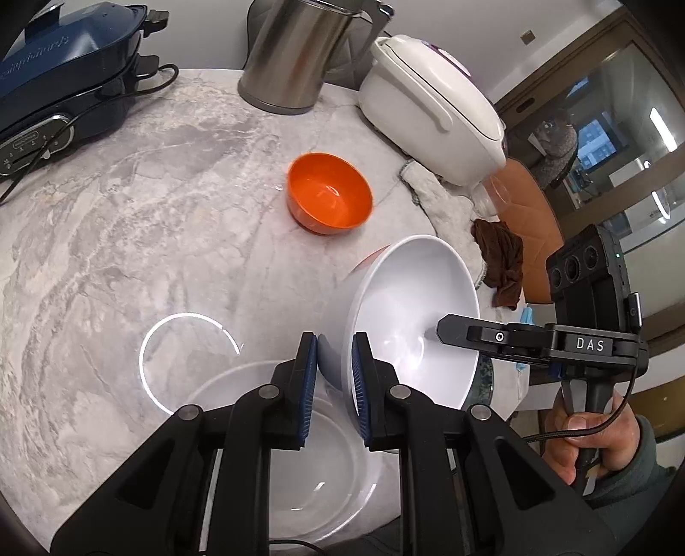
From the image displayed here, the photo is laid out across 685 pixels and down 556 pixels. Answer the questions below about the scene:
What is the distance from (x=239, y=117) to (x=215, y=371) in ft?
1.22

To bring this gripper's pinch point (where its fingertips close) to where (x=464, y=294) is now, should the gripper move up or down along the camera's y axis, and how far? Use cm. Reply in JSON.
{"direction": "up", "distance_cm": 2.3}

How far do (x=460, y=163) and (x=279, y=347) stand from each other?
1.479 feet

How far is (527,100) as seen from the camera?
3.116ft

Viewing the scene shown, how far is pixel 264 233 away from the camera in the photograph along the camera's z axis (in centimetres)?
30.9

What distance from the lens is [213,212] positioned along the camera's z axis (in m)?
0.29

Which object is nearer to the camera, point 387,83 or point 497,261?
point 387,83

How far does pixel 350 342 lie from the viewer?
9.2 centimetres

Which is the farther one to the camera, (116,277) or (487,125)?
(487,125)

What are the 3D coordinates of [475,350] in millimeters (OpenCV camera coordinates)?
(90, 48, 148)

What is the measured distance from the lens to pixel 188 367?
22.4cm

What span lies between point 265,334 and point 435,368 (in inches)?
7.14

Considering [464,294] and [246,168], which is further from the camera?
[246,168]

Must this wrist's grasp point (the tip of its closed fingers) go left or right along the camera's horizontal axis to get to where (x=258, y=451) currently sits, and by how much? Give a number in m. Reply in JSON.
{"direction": "left", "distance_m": 0.018}

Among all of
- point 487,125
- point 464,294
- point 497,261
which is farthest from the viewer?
point 497,261

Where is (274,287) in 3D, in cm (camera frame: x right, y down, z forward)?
(-6.8, 1.3, 29.4)

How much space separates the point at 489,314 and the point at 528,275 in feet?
1.22

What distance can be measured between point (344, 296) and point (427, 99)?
41.0cm

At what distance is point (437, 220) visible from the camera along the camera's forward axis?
45.0 centimetres

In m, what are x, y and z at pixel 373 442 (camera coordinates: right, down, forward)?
(0.011, 0.047, 0.062)

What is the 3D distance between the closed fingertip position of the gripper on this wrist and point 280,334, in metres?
0.16

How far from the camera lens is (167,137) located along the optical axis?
0.28 meters

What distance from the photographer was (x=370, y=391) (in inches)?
3.04

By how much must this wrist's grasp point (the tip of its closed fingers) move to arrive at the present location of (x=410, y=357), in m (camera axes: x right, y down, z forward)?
(0.048, 0.017, 0.026)

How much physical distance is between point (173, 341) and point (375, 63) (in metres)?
0.53

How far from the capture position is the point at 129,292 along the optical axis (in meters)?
0.21

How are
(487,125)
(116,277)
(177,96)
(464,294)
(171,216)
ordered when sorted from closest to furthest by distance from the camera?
(464,294) < (116,277) < (171,216) < (177,96) < (487,125)
